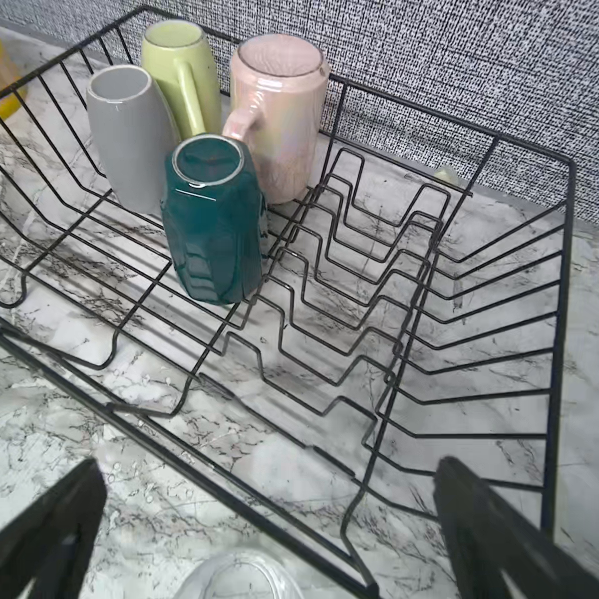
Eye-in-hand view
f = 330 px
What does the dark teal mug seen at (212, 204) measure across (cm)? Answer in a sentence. Width-wise, the dark teal mug seen at (212, 204) comes in at 7 cm.
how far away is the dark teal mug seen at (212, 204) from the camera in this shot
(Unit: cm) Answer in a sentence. Measured from the camera, the dark teal mug seen at (212, 204) is 21 cm away.
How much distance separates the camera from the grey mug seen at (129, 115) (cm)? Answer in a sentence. From the viewpoint of this photo, the grey mug seen at (129, 115) is 27 cm away.
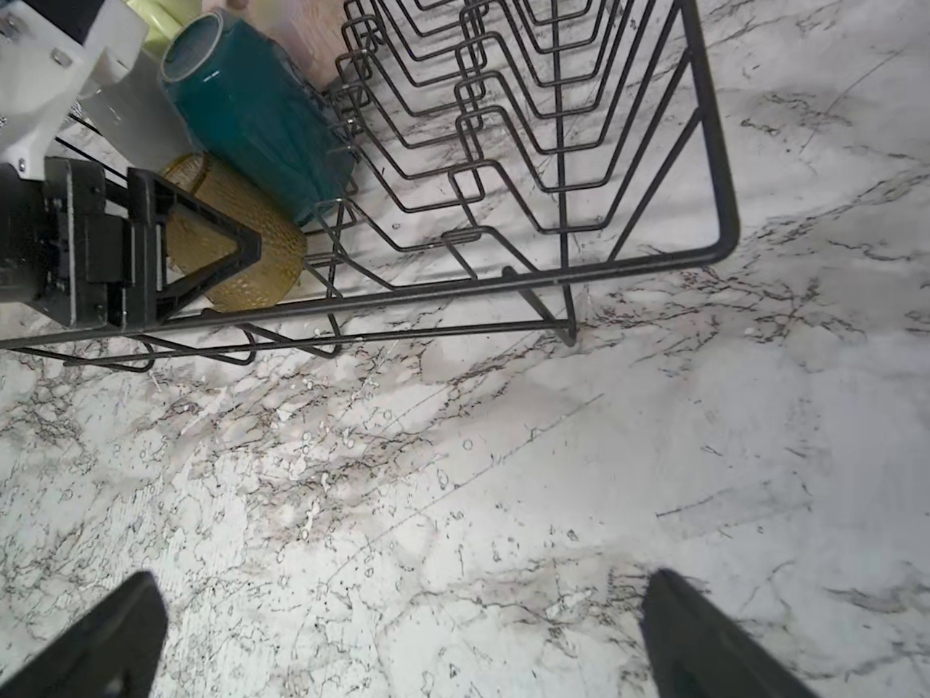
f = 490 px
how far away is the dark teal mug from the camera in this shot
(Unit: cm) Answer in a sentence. Measured from the camera, the dark teal mug is 27 cm away.
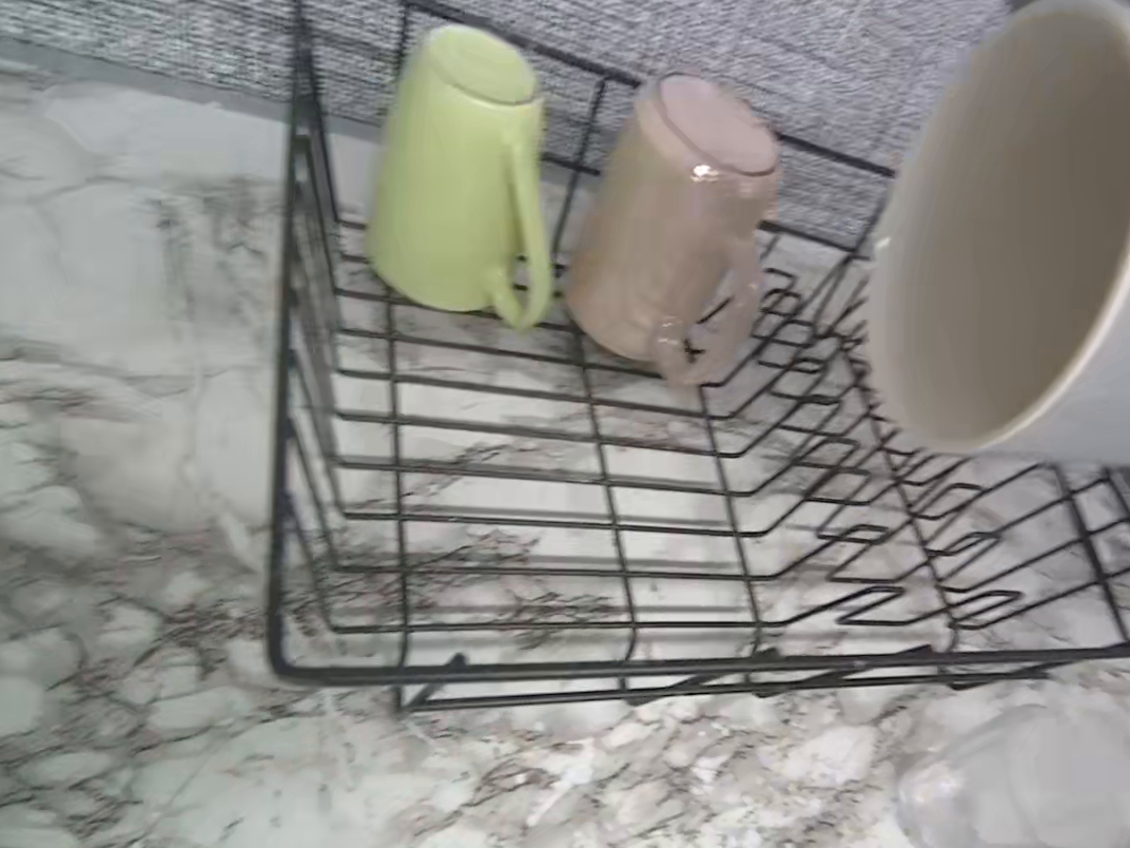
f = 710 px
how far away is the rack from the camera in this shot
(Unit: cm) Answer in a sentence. Measured from the camera, the rack is 37 cm away.
